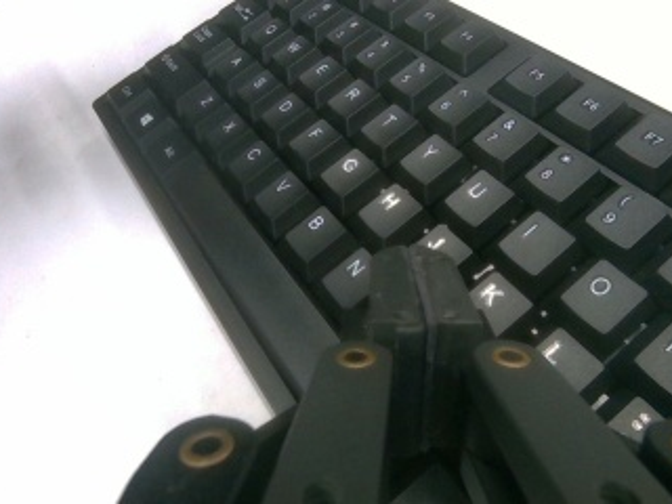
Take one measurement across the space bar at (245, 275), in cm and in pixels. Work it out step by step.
Physical size ≈ 1.7 cm
Edge pixels: (226, 289), (275, 256)
Size in pixels = √((275 - 226)² + (289 - 256)²) = 59 px
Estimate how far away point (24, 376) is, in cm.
14.9
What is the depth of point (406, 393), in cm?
7.5
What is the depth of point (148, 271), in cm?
15.9
